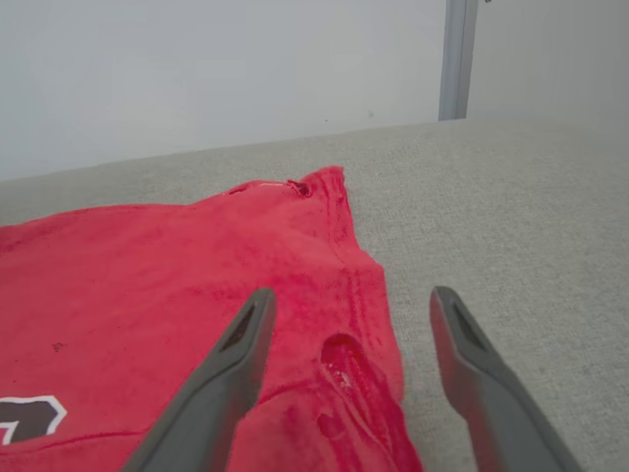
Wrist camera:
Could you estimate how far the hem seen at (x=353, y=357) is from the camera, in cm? 16.3
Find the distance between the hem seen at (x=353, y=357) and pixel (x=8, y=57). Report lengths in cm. 58.2
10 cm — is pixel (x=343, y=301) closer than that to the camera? No.
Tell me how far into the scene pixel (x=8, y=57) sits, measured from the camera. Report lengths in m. 0.485
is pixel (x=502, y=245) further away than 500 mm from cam No.
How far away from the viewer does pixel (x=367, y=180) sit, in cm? 29.2
